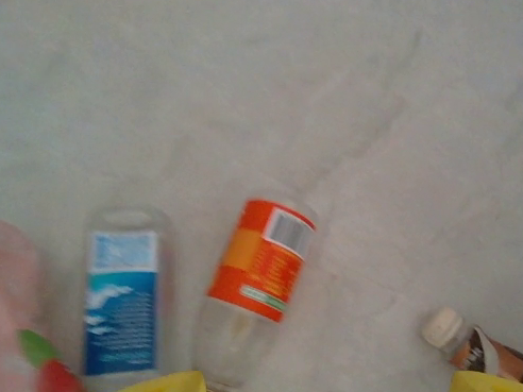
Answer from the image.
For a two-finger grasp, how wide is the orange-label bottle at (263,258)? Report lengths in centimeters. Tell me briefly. 5.2 cm, roughly.
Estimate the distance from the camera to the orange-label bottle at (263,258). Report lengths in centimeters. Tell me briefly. Roughly 28.1 cm from the viewpoint.
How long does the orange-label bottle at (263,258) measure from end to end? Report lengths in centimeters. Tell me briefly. About 7.5 cm, I think.
